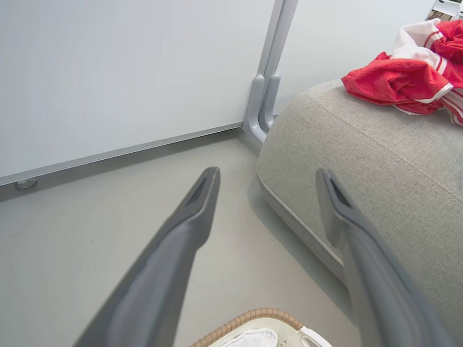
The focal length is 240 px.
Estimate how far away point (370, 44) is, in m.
1.00
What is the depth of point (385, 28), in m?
1.00
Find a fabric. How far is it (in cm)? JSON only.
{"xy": [438, 71], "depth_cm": 36.6}
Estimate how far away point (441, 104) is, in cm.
40.2
